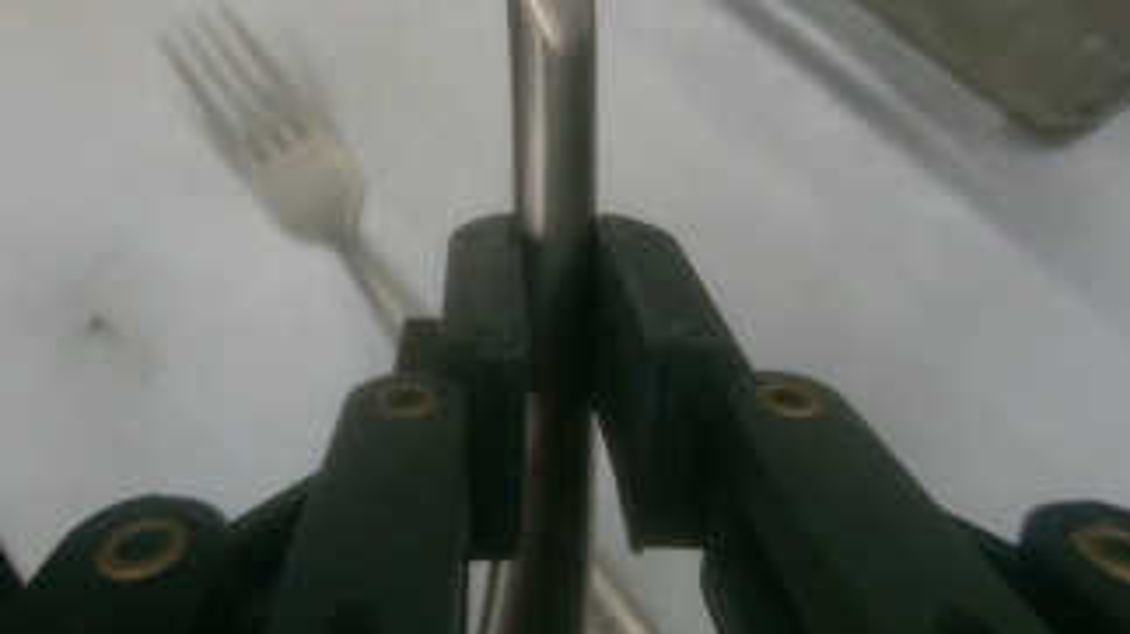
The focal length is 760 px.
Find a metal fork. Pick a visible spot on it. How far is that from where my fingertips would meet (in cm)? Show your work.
Where the fingertips would meet: pixel (548, 269), depth ≈ 11.2 cm
Metal fork: pixel (264, 127), depth ≈ 20.1 cm
Forward = object depth - fingertip depth = 20.1 - 11.2 = 8.9 cm
Right of the fingertips ≈ -6.8 cm
Down from the fingertips ≈ -3.2 cm
Straight-line distance = sqrt(forward^2 + right^2 + down^2) = sqrt(8.9^2 + (-6.8)^2 + (-3.2)^2) = 11.6 cm
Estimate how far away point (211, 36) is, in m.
0.210
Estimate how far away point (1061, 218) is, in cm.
17.5
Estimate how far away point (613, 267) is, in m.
0.082
